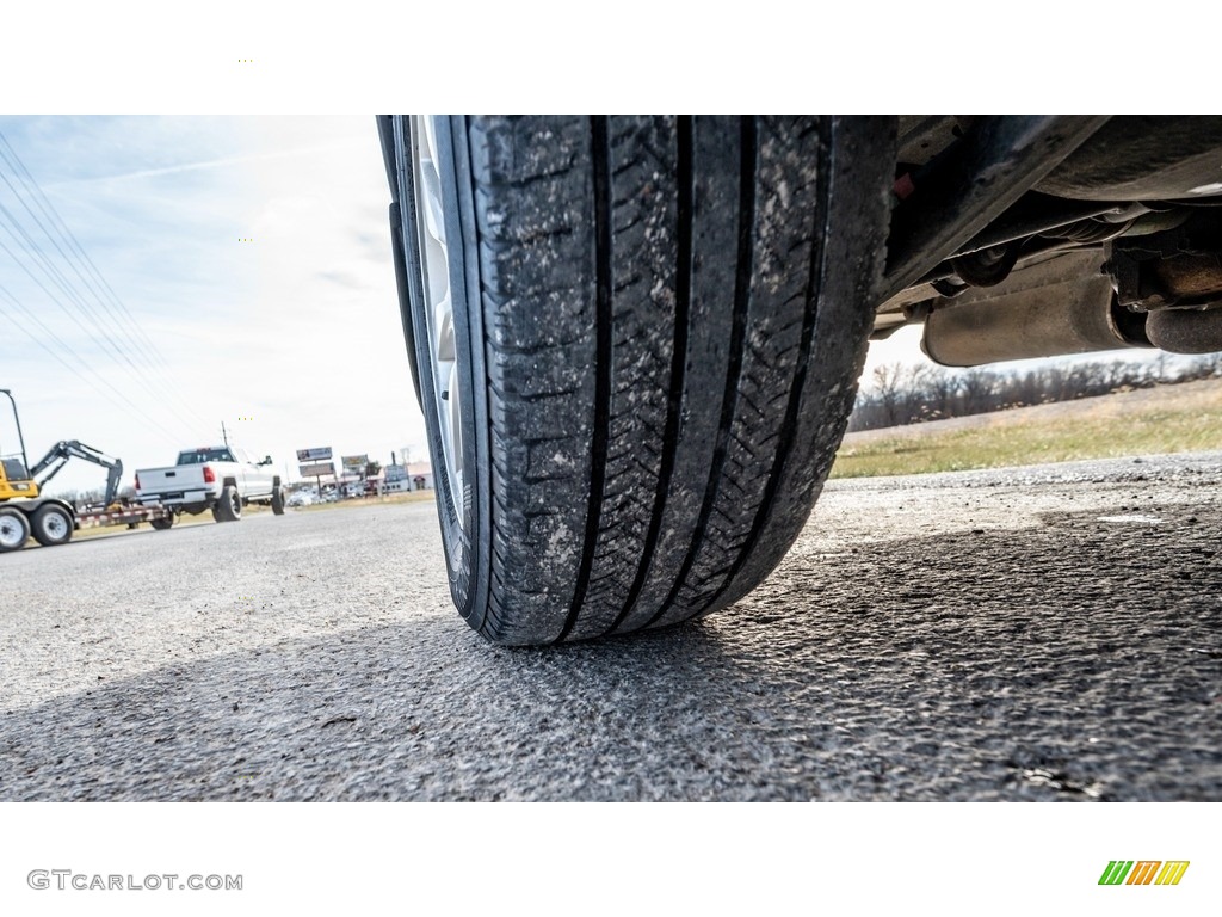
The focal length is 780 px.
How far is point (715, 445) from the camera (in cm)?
48.8
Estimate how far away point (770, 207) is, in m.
0.423
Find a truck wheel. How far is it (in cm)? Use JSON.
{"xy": [634, 352], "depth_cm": 44.7}
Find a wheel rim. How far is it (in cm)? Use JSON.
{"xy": [437, 302], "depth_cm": 57.9}
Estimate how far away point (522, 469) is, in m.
0.475
